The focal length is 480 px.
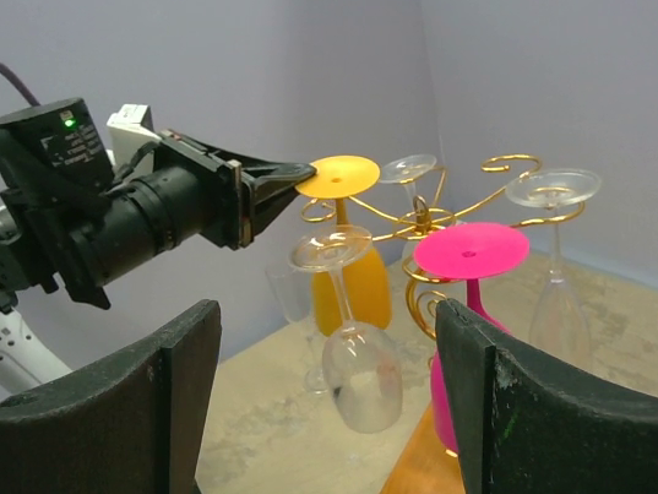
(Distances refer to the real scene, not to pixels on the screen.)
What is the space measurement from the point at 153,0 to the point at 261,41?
17.4 centimetres

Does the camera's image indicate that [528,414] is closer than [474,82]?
Yes

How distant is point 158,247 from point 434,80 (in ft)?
2.614

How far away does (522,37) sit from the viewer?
0.779m

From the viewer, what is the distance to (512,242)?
0.316 metres

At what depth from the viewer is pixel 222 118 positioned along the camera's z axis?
0.806 metres

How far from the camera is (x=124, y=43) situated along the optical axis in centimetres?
70.8

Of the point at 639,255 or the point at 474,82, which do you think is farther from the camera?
the point at 474,82

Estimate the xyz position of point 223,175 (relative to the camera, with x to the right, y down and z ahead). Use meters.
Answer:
(-0.077, -0.052, 0.354)

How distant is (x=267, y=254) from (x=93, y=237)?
1.987ft

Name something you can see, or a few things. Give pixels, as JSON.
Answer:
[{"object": "yellow wine glass", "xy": [360, 291]}]

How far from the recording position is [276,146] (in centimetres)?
86.5

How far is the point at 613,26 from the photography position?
0.655 metres

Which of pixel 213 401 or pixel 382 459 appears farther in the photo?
pixel 213 401

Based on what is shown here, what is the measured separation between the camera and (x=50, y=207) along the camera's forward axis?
0.299 meters

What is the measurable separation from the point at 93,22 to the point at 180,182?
1.562 feet

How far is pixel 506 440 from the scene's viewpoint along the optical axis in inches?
3.52

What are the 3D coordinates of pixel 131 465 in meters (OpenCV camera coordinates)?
(-0.035, 0.038, 0.083)
